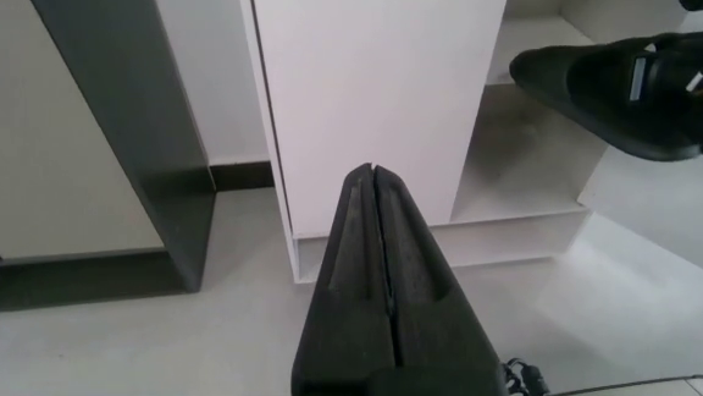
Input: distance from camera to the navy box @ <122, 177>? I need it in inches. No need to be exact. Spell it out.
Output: navy box not found
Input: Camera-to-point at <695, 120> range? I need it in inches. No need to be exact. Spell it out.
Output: thirteen inches
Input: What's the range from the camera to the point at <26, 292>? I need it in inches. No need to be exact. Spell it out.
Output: twenty-three inches
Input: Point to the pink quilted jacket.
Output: not in the image
